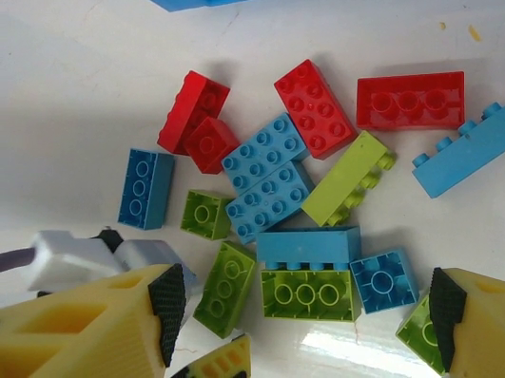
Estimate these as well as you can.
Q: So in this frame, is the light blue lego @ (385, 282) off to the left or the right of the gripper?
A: right
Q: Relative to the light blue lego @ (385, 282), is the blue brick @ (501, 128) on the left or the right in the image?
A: right
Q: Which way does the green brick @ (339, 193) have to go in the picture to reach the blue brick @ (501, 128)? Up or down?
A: up
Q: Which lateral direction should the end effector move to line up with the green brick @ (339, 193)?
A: right
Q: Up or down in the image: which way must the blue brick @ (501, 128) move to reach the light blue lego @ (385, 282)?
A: down
